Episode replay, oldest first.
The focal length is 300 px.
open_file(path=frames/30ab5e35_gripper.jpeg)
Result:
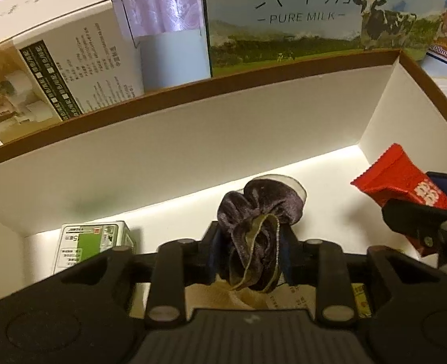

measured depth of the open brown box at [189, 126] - 178 mm
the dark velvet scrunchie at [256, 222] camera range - 138 mm
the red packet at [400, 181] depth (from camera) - 135 mm
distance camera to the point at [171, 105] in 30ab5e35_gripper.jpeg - 160 mm
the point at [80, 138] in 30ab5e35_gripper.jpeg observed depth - 159 mm
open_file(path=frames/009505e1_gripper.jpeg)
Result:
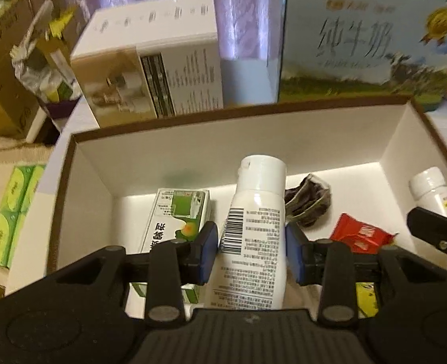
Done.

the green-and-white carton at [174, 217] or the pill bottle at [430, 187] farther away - the green-and-white carton
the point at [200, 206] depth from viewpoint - 296 mm
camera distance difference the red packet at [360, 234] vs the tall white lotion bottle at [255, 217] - 130 mm
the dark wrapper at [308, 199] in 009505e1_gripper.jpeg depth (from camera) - 281 mm
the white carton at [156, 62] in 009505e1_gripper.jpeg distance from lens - 317 mm
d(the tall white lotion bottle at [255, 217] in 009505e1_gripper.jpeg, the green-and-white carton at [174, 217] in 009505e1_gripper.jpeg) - 156 mm
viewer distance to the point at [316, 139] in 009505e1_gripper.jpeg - 295 mm
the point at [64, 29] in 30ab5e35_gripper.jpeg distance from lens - 192 mm
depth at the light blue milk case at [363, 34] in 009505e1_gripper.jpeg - 281 mm
